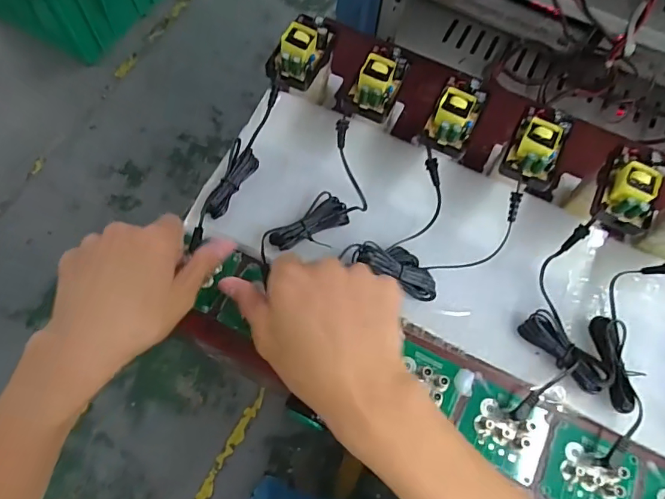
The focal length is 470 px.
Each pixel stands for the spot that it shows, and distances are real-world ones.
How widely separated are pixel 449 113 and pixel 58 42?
1.541 meters

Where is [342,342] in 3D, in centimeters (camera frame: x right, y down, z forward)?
(0.5, 5.8, 28.7)

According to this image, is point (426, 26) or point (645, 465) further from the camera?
point (426, 26)

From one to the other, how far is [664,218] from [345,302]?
32.8 cm

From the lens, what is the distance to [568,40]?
0.609m

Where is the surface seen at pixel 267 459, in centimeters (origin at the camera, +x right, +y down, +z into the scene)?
(-14.9, 47.9, 104.5)

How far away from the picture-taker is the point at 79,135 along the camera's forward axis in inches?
57.40

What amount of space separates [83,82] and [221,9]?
56.4cm

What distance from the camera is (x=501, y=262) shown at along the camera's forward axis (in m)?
0.432

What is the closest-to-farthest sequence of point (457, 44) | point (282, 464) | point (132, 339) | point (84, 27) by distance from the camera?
point (132, 339), point (457, 44), point (282, 464), point (84, 27)

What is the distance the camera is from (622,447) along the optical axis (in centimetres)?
36.6

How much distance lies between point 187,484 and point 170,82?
1.344 metres

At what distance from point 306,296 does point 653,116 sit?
580mm

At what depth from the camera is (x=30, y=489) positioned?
28.4 cm

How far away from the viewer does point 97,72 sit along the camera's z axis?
151.8 centimetres

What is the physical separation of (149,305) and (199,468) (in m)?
0.872

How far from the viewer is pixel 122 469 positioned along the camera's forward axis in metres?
1.023

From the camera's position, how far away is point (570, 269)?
43.2 centimetres

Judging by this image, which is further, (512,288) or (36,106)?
(36,106)

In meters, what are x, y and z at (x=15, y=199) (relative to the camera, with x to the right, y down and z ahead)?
(-0.889, -0.141, 1.267)

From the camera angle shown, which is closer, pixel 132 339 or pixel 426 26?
pixel 132 339

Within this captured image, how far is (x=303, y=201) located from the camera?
45.4 centimetres

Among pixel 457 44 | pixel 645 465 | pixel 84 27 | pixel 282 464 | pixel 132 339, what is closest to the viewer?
pixel 132 339
